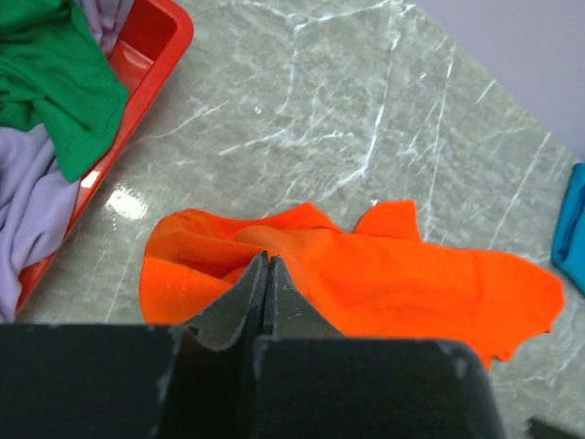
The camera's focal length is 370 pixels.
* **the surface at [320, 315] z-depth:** 0.09m
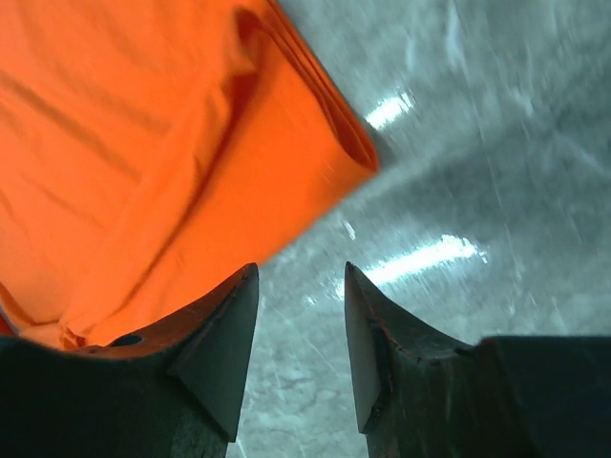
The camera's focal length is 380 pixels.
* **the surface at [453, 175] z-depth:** 0.15m
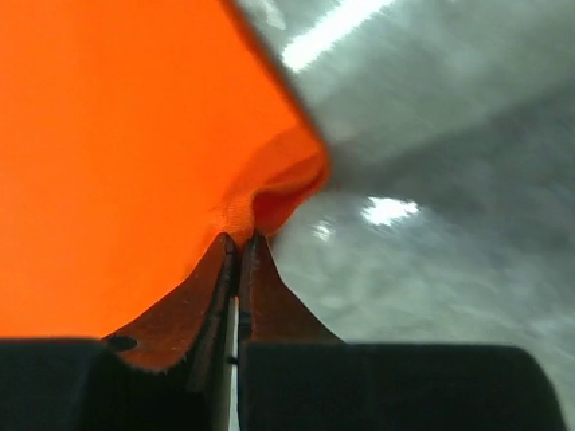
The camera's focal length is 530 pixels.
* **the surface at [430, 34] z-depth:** 0.12m
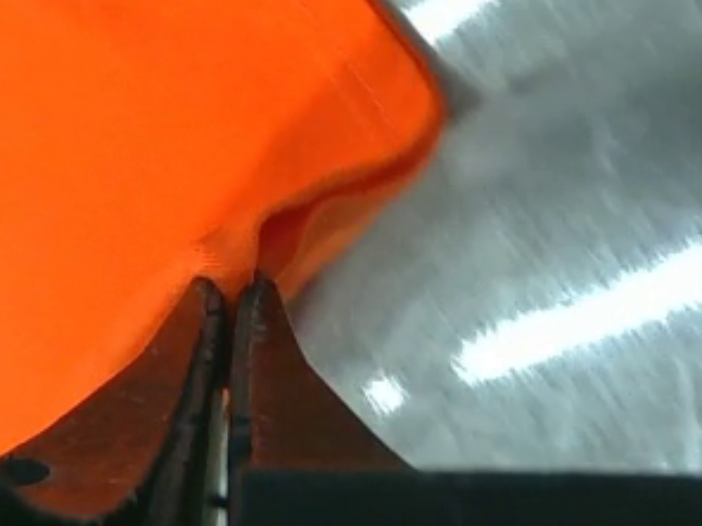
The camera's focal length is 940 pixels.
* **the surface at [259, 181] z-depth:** 0.21m
